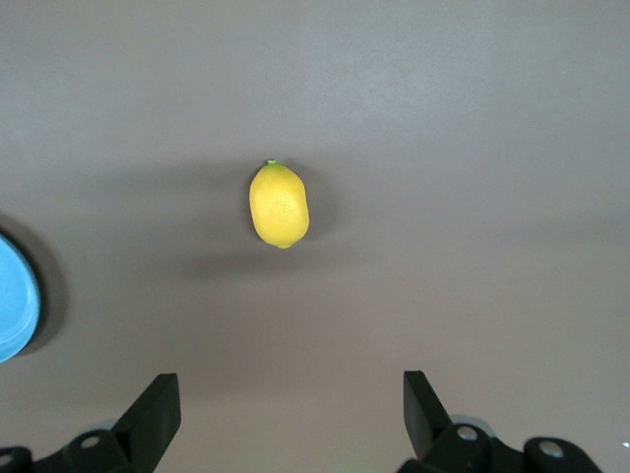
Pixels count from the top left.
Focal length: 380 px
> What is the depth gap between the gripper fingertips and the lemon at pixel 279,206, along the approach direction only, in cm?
22.7 cm
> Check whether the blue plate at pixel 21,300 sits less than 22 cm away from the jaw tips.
no
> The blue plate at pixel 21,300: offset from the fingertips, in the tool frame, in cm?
34.1 cm left, 4.8 cm down and 28.7 cm forward
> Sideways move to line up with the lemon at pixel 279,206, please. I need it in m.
0.025 m left
